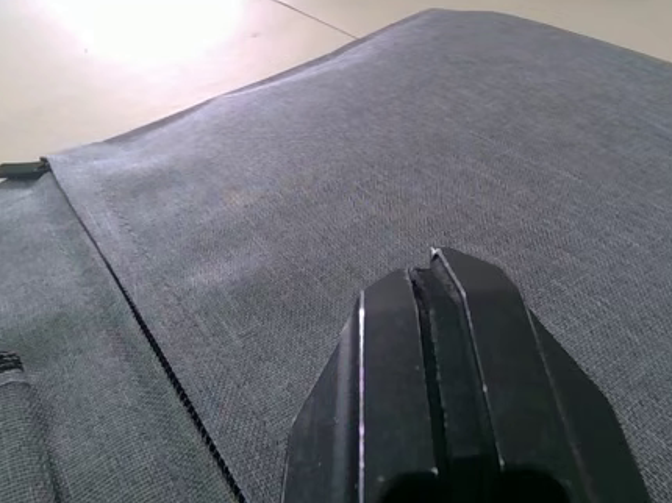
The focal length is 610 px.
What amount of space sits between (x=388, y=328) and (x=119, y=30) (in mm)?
416

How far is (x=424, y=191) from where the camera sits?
0.506ft

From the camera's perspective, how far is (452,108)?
0.188 m

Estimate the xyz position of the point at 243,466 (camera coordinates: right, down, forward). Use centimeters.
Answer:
(-1.4, 3.3, 9.7)

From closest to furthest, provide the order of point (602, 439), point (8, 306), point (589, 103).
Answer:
point (602, 439) → point (8, 306) → point (589, 103)

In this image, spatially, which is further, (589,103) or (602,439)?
(589,103)

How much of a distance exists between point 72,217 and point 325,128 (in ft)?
0.255

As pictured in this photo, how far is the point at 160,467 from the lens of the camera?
101 millimetres

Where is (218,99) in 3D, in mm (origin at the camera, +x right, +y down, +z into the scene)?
(-45, -59, 237)

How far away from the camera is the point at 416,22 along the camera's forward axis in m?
0.253

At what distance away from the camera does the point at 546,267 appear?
0.126m

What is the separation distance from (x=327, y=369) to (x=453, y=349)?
1.8 cm

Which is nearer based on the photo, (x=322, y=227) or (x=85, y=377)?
(x=85, y=377)

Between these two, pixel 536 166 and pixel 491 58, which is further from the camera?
pixel 491 58

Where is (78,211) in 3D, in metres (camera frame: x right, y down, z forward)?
(-0.072, -0.011, 0.174)

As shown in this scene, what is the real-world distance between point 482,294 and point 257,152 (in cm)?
12.3

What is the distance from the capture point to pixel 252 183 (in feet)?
0.561

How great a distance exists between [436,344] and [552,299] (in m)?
0.059

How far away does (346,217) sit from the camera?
15.0 centimetres

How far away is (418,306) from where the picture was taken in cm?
7.7

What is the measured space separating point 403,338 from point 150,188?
12.7cm

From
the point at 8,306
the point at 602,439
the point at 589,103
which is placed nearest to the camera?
the point at 602,439

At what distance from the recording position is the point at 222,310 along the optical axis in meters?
0.128
